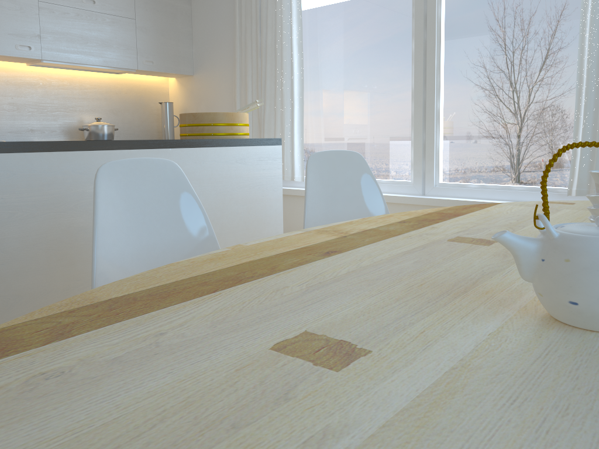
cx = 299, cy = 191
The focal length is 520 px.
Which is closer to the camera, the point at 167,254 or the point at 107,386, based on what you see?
the point at 107,386

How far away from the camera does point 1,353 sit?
0.54 meters

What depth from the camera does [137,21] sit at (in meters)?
4.38

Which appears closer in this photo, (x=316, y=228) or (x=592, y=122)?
(x=316, y=228)

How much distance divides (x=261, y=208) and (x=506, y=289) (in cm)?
210

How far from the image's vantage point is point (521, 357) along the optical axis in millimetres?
513

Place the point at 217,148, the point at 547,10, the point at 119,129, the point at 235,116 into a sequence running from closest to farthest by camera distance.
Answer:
1. the point at 217,148
2. the point at 235,116
3. the point at 547,10
4. the point at 119,129

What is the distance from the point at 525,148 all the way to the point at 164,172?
7.94 ft

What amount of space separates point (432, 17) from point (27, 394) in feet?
11.2

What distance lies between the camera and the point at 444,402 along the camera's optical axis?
428 millimetres

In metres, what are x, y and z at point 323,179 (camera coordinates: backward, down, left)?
(-1.93, -0.04, -0.09)

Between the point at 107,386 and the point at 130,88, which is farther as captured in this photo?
the point at 130,88

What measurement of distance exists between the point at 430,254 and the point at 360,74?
3.02 meters

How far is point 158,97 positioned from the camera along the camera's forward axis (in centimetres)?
504

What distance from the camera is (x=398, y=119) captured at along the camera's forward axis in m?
3.65

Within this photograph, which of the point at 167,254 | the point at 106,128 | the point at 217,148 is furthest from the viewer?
the point at 106,128

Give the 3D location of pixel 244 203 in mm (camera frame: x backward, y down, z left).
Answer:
(-2675, 61, 286)

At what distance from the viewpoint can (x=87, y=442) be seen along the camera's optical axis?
379 mm

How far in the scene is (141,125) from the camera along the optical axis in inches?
193

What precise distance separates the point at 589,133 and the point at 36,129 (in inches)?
155

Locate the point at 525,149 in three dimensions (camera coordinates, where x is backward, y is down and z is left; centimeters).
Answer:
(-312, -26, -136)

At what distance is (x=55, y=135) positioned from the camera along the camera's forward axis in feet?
14.1

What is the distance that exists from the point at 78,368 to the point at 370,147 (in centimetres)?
343
